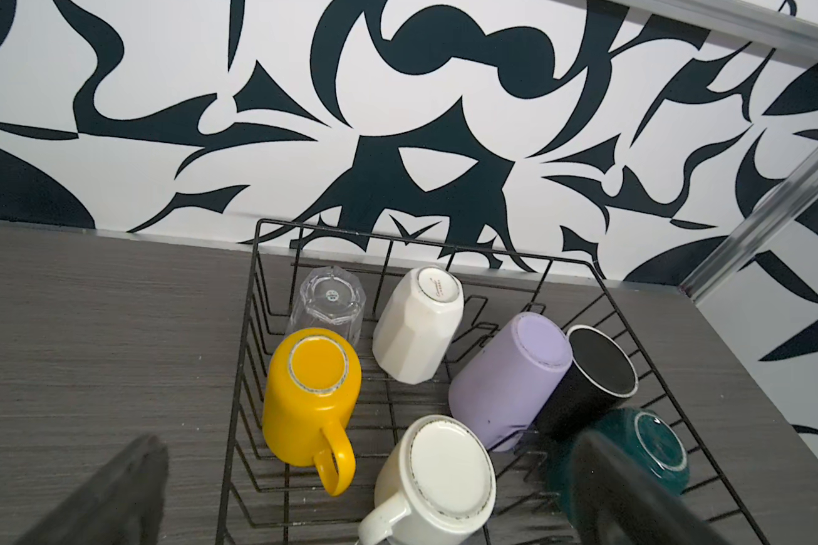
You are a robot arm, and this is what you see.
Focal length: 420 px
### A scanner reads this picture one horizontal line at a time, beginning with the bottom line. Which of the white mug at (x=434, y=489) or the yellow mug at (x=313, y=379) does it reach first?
the white mug

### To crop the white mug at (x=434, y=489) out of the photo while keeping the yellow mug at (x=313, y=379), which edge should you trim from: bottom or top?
bottom

